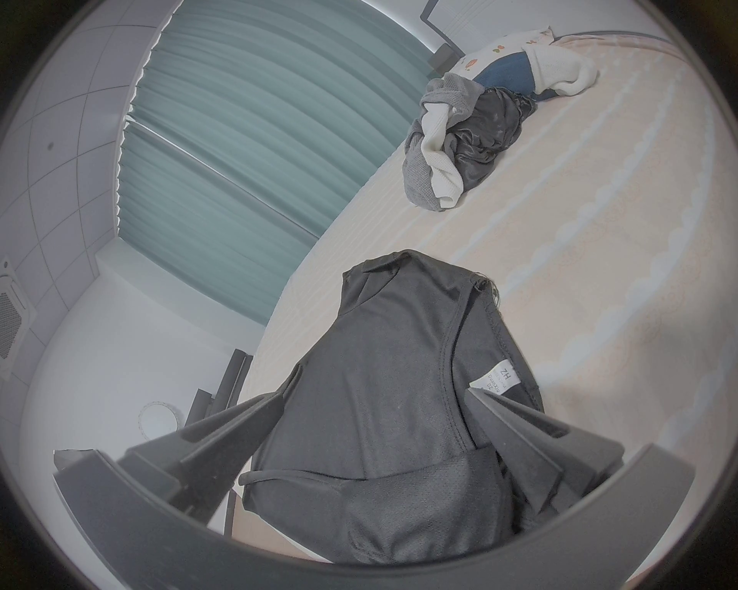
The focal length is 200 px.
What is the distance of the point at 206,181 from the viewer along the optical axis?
50.16 inches

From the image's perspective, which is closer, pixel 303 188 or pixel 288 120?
pixel 288 120

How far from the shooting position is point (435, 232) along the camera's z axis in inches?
10.66

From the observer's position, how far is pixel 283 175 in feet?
4.449

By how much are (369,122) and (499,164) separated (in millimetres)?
1382

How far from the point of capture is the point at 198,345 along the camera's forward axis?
1872mm

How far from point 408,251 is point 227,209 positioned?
1964 mm

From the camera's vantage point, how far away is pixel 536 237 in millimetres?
141

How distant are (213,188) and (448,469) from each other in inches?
84.34

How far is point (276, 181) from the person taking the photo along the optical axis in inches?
54.51

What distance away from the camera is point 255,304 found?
2303 millimetres

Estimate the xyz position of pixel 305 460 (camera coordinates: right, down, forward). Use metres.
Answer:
(-0.090, 0.238, 0.228)

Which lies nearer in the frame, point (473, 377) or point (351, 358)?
point (473, 377)

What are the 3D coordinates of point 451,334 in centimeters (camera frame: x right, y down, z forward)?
(7.3, 3.5, 16.7)

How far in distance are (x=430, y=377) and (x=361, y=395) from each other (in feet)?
0.314

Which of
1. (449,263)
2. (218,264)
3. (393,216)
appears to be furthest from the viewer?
(218,264)

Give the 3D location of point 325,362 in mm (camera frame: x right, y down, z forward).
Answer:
(-73, 115, 323)

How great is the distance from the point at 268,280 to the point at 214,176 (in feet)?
3.884

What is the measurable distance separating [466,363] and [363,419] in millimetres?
125

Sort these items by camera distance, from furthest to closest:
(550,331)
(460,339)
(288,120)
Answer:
(288,120) → (460,339) → (550,331)

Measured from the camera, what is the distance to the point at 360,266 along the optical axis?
34.6cm

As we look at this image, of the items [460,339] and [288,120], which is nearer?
[460,339]

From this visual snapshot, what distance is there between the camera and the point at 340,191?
1.467 m
